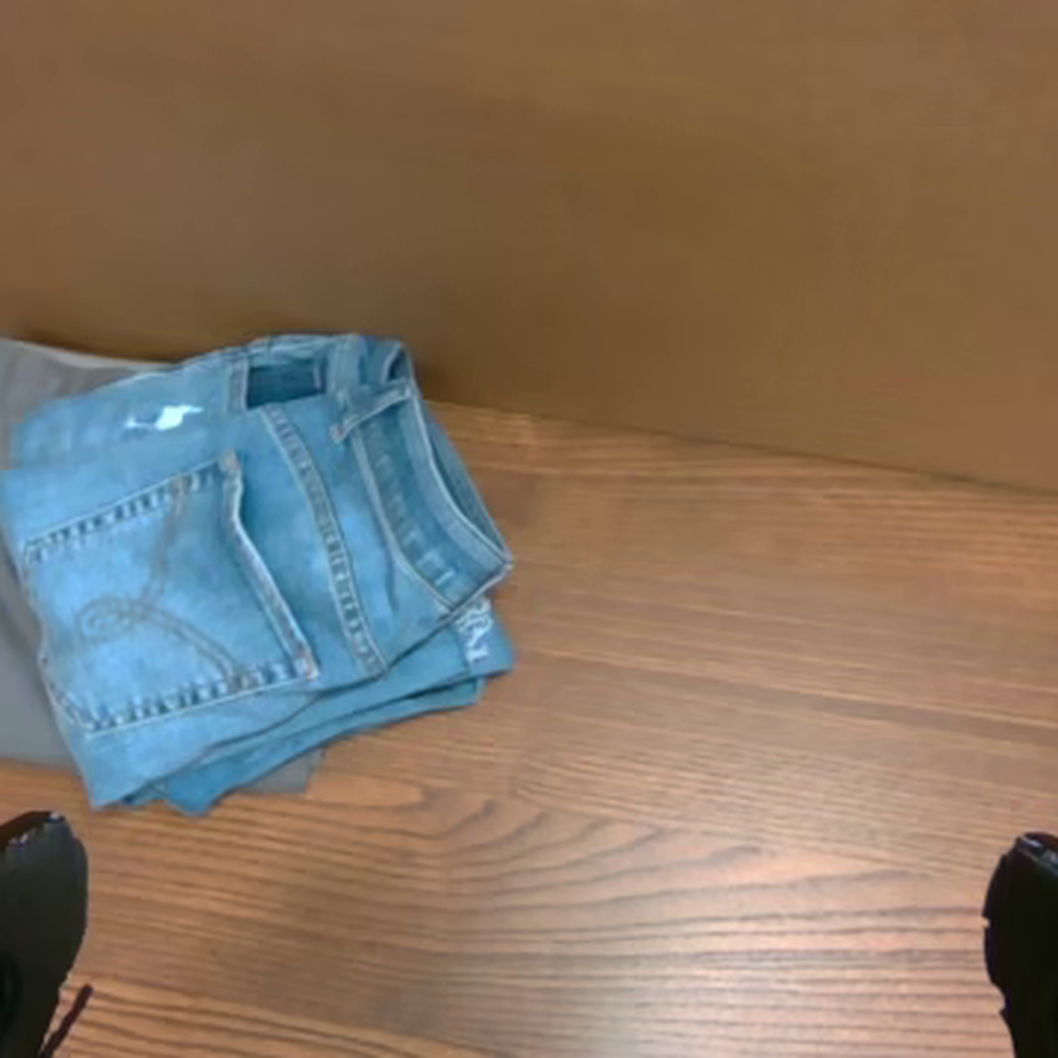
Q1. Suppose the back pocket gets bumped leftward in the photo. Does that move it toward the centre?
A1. no

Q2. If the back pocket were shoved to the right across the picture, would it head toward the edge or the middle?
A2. the middle

